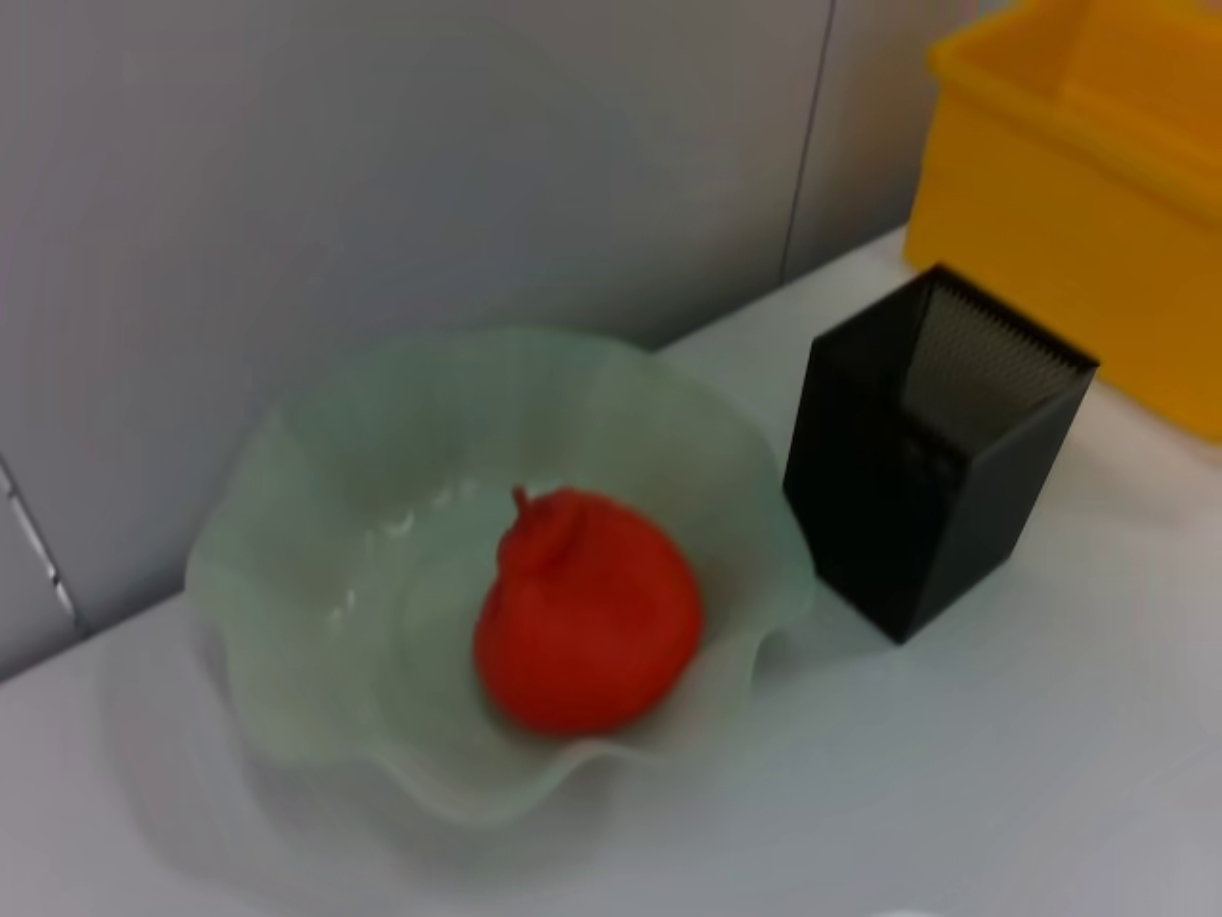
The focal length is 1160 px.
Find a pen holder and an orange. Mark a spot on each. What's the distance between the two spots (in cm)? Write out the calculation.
Pen holder: pixel (927, 449), depth: about 38.7 cm
Orange: pixel (583, 612), depth: about 39.8 cm
Difference in the image plane: about 12.7 cm
Depth difference = 39.8 - 38.7 = 1.1 cm
Distance = sqrt(difference in the image plane^2 + depth difference^2) = sqrt(12.7^2 + 1.1^2) = 12.7 cm
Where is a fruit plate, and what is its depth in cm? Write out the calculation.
Position in the image: (325, 554)
Edge pixels: (227, 673), (769, 454)
Apparent span = sqrt((769 - 227)^2 + (673 - 454)^2) = 585 px
Physical span: about 21.6 cm
Depth = focal length * physical span / apparent span = 1160 * 21.6 / 585 = 42.8 cm
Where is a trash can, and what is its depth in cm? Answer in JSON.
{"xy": [1089, 172], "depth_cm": 49.5}
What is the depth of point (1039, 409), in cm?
39.0
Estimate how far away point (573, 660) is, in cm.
39.4
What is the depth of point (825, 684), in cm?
44.7
